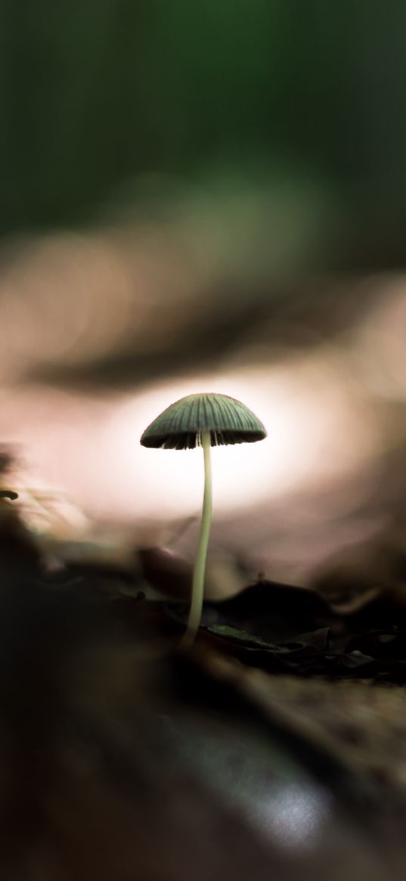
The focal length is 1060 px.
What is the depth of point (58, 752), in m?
0.146
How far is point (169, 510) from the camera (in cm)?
21.8
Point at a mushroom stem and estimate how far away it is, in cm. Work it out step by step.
Position in the image: (200, 548)
Edges: (190, 646), (209, 432)
Size in pixels = √((209 − 190)² + (646 − 432)²) = 215 px
True size ≈ 3.7 cm
Depth = focal length × true size ÷ size in pixels = 1060 × 3.7 ÷ 215 = 18.2 cm
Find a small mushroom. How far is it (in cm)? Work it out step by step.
Position in the image: (203, 433)
Edges: (187, 646), (207, 393)
Size in pixels = √((207 − 187)² + (646 − 393)²) = 254 px
True size ≈ 4.6 cm
Depth = focal length × true size ÷ size in pixels = 1060 × 4.6 ÷ 254 = 19.2 cm
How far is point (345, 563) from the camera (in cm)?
19.7
